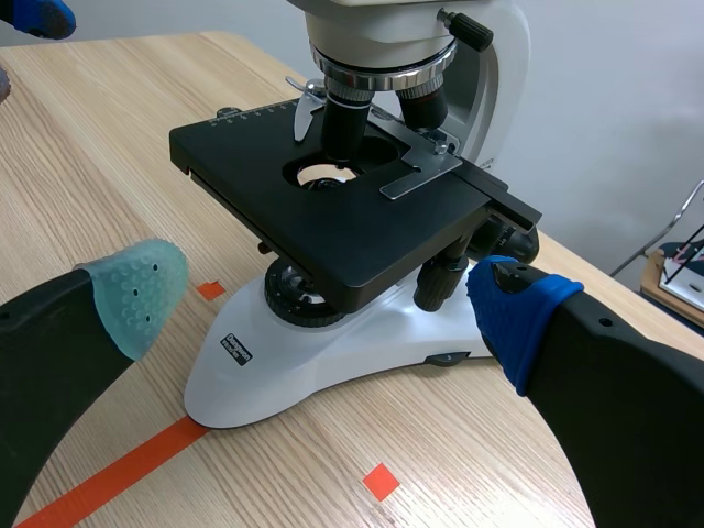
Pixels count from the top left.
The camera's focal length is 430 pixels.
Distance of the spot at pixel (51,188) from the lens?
0.438 m from the camera.
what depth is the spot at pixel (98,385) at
Somewhere near 0.095 m.
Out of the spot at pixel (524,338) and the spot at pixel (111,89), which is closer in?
Pretty sure it's the spot at pixel (524,338).
